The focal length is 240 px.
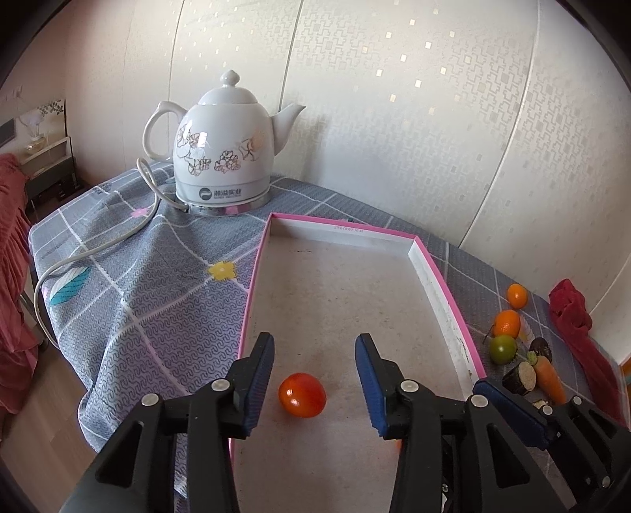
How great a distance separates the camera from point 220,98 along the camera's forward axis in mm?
232

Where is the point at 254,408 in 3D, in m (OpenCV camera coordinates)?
(-0.021, 0.048, 0.076)

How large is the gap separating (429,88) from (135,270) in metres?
0.436

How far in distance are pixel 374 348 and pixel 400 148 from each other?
34.4 centimetres

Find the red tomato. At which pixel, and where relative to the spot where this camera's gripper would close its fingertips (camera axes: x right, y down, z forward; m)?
(302, 395), offset (-0.007, 0.037, 0.002)

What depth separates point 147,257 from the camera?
183 mm

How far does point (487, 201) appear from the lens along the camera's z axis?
30.7 cm

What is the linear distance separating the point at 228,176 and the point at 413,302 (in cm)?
26.2

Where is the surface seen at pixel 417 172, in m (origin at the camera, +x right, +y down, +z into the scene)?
(0.167, -0.165, 0.342)

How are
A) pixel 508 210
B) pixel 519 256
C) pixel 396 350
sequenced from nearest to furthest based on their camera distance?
pixel 396 350 < pixel 508 210 < pixel 519 256

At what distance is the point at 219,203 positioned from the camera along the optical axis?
0.960 feet

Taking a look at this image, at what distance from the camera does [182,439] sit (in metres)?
0.103

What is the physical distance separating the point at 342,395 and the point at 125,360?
0.503ft

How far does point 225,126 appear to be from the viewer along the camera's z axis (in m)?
0.238

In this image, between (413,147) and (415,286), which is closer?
(415,286)

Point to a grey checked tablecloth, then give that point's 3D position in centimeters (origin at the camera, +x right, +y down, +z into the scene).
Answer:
[150, 284], at (-13.5, 0.8, 16.9)

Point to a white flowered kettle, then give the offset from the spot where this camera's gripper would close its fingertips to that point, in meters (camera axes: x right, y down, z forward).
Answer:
(225, 150), offset (-0.105, -0.183, 0.118)

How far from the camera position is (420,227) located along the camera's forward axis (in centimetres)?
39.0

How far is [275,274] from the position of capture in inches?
9.35

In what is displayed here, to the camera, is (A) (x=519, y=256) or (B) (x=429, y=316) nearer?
(B) (x=429, y=316)

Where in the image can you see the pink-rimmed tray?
[442,284]
